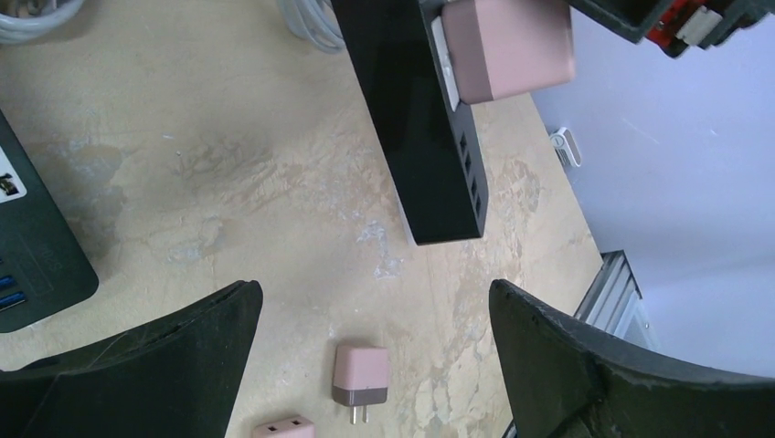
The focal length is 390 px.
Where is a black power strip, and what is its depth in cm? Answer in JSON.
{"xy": [49, 280], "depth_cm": 20.2}
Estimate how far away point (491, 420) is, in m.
0.434
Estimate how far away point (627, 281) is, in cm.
66.2
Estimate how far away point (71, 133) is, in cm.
24.2
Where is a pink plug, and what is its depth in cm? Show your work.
Location: (362, 367)
Opposite edges: (334, 382), (387, 387)
Apparent size = √((387 − 334)² + (387 − 382)²) = 53 px
True size ≈ 4.4 cm
Depth = focal length × true size ÷ apparent size = 390 × 4.4 ÷ 53 = 32.4 cm
